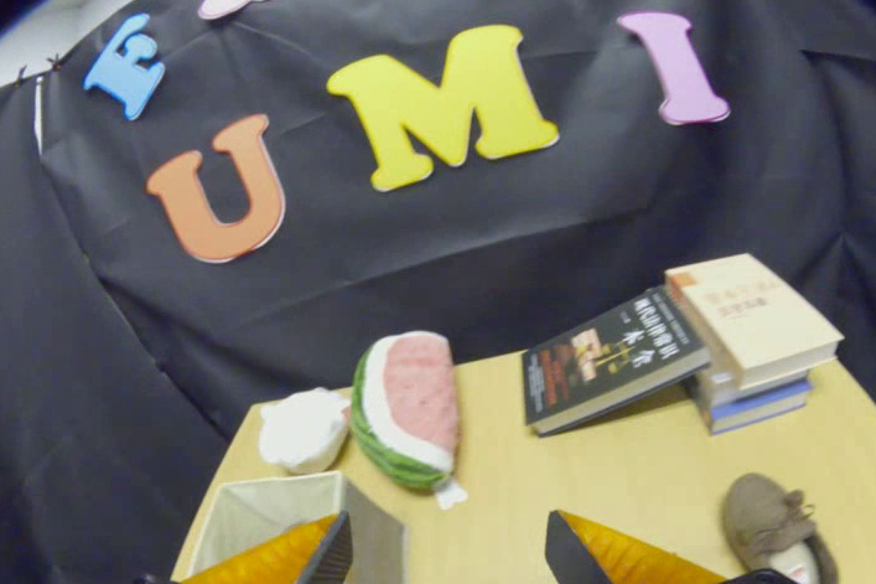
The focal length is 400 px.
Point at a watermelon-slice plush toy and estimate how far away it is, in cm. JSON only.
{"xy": [407, 397], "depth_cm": 52.8}
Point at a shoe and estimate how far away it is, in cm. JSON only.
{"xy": [771, 525], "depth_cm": 26.2}
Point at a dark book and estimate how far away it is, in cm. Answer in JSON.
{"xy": [632, 351], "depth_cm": 51.4}
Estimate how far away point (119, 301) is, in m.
0.77
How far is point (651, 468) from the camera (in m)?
0.44
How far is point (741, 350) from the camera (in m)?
0.40
